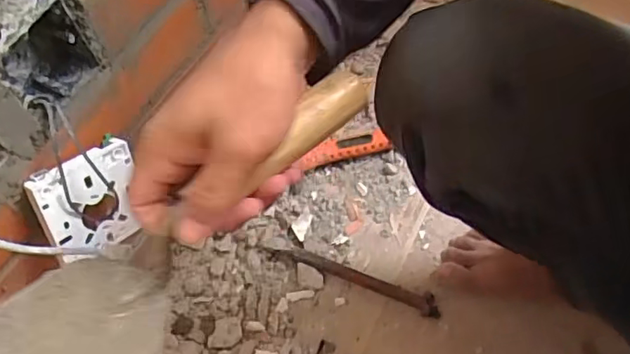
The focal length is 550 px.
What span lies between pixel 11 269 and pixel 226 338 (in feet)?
0.778

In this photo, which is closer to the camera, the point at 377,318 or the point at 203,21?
the point at 203,21

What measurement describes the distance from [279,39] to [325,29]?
1.18 inches

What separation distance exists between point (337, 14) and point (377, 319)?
40.2cm

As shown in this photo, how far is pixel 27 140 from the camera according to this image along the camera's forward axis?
41.2 centimetres

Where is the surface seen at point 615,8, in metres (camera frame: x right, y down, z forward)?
(0.510, -0.286, 0.925)

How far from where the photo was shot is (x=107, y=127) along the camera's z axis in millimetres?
480

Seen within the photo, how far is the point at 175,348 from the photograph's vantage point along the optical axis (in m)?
0.593

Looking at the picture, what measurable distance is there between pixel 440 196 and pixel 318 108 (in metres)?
0.102

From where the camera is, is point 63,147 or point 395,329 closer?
point 63,147

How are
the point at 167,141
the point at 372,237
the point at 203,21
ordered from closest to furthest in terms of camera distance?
the point at 167,141 < the point at 203,21 < the point at 372,237

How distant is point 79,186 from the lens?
44.9cm

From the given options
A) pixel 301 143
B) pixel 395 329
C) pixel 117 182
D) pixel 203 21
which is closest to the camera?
pixel 301 143

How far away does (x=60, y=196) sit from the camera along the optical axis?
43.4 centimetres

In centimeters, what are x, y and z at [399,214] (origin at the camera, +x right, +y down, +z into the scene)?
(10.5, 4.7, 67.8)

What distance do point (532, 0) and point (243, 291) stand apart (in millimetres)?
433

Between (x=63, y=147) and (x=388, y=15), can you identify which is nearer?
(x=388, y=15)

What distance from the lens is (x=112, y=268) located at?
0.321 m

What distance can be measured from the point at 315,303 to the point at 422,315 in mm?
121

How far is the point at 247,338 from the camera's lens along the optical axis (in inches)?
23.79

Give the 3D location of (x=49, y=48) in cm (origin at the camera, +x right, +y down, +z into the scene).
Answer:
(-21.1, -10.2, 43.3)

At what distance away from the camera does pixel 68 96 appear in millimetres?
430

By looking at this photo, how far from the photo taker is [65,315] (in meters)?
0.297
